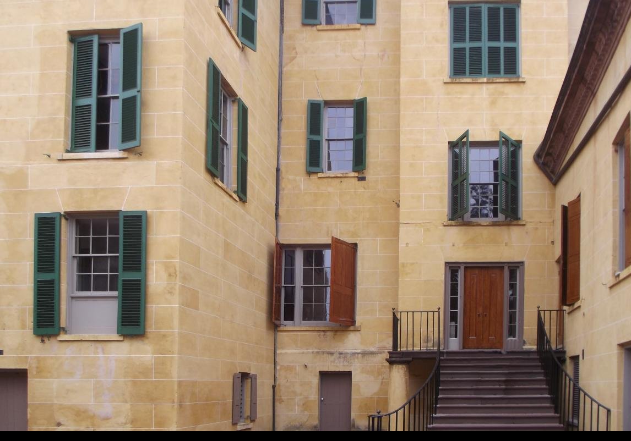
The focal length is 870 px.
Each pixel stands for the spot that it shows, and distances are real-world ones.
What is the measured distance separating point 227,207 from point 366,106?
561 cm

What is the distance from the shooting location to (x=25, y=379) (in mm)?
13083

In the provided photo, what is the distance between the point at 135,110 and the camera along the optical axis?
42.4 feet

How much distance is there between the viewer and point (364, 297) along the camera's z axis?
19.3 m

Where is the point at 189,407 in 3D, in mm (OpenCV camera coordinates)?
(-1900, 2832, 13082)

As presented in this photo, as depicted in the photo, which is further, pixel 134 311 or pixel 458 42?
pixel 458 42

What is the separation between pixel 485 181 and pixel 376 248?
2.81 meters

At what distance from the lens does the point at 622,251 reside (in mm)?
12146

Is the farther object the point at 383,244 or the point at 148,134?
the point at 383,244

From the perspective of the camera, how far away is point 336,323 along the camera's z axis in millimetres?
18794

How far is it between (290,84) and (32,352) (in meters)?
9.52

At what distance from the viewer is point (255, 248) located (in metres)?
17.4

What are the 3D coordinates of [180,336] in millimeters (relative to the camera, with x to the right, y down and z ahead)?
(-1989, 1706, 12748)

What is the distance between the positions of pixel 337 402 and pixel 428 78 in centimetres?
744

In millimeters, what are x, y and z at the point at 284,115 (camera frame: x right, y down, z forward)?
(-700, -2414, 19846)

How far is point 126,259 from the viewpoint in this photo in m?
12.8

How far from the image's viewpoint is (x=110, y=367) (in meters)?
12.6

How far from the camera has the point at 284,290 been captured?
19448 mm

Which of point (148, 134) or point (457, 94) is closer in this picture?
point (148, 134)

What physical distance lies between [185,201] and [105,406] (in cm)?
323

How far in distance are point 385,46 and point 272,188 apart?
428cm
